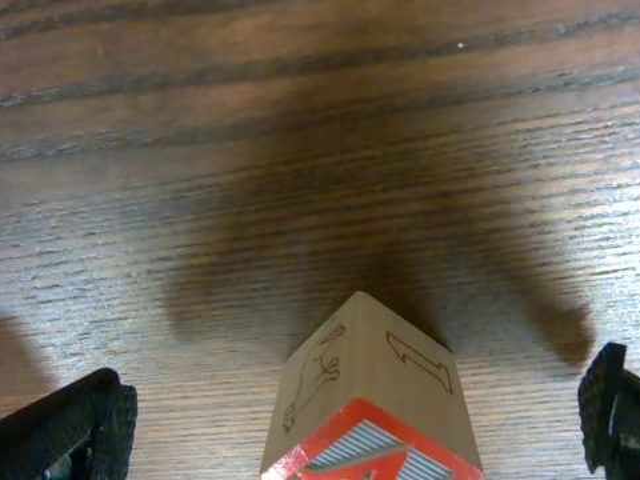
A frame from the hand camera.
Input: how far apart pixel <476, 348> and pixel <271, 271>
[inches] Format: JSON
Output: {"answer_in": 2.0}
Input: What depth would a depth sensor at the camera report for pixel <128, 248>? [inches] Format: JSON
Output: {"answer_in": 3.7}
Input: Please tell me the depth of pixel <518, 179> as seen from the camera. [inches] Format: JSON
Output: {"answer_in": 3.2}
Input: Would pixel <447, 366> be more than 2in from the camera in this shot? Format: JSON
Output: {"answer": true}
Input: What depth would a depth sensor at the camera report for pixel <476, 348>? [inches] Format: JSON
Output: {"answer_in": 3.9}
Input: how far away is pixel <10, 368> from the camera in this shot
[inches] Format: JSON
Output: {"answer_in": 4.6}
Input: Distance of pixel <279, 354> from camera < 2in? Format: JSON
Output: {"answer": false}
Input: Need depth of pixel <271, 271> from the camera. [inches] Format: JSON
Output: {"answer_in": 3.7}
